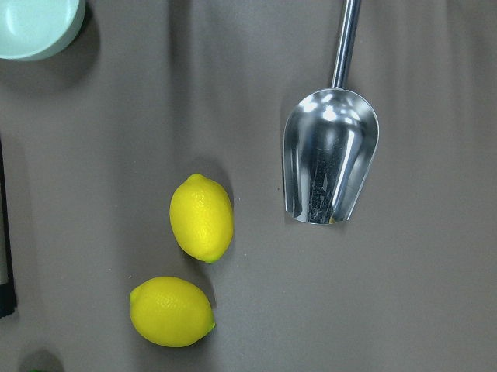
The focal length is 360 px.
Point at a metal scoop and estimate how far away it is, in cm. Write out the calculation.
Position in the image: (330, 154)
Edges: (300, 101), (378, 127)
Size in pixels = √((378 − 300)² + (127 − 101)²) = 82 px
Actual size ≈ 8.4 cm
Distance from the camera = focal length × actual size ÷ size in pixels = 360 × 8.4 ÷ 82 = 36.9 cm
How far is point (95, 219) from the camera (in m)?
0.41
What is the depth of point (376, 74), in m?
0.40
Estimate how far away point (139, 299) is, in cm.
36.2
